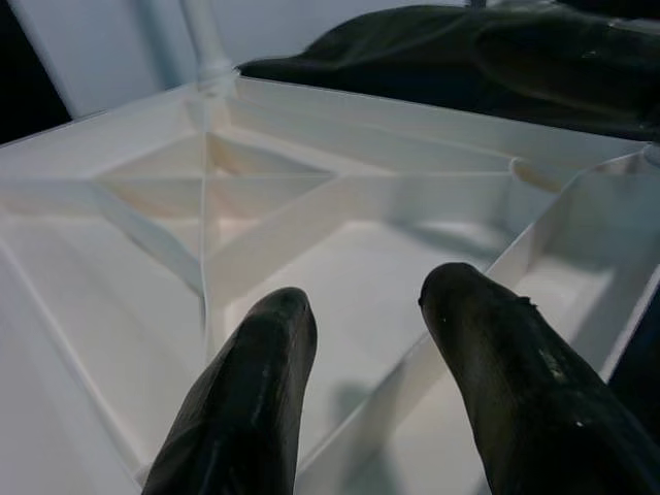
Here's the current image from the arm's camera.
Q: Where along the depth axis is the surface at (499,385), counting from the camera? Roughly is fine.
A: 0.07 m
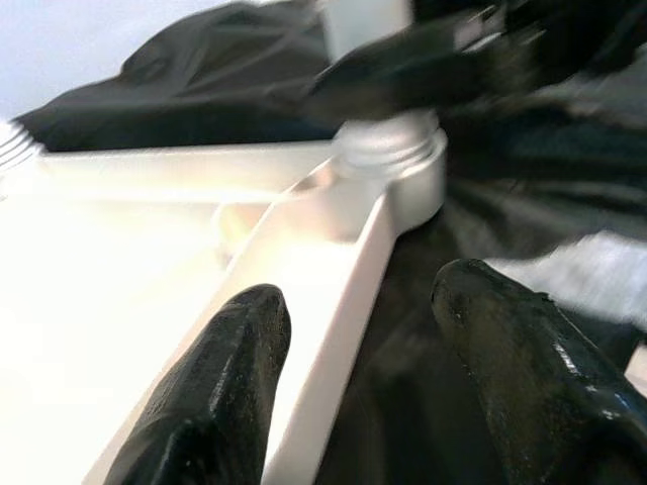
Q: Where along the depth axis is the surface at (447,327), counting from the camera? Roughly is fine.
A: 0.10 m
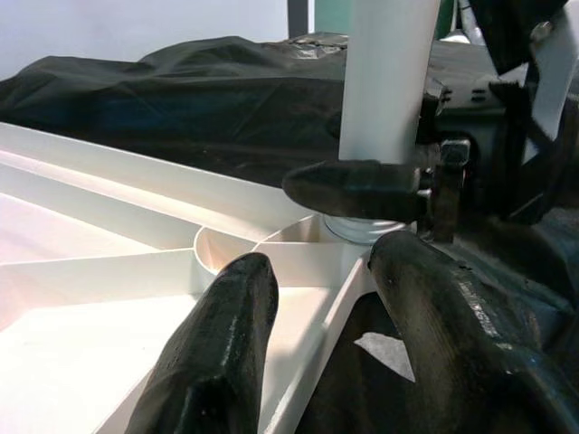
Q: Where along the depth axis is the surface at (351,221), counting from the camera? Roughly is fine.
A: 0.18 m
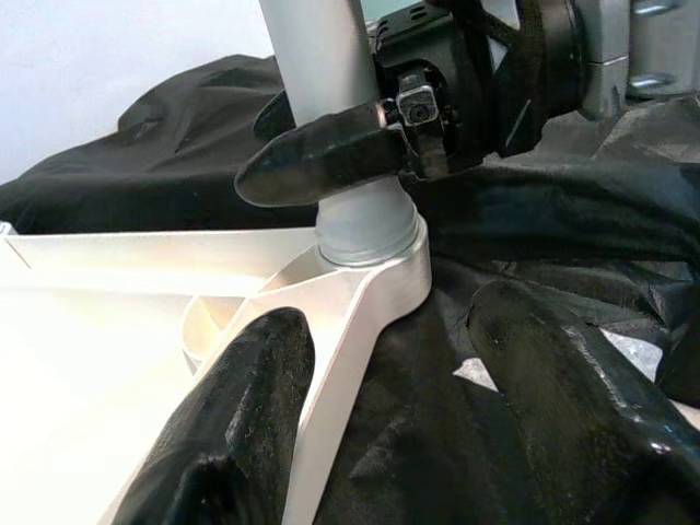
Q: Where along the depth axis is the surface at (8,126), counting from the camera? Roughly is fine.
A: 0.52 m
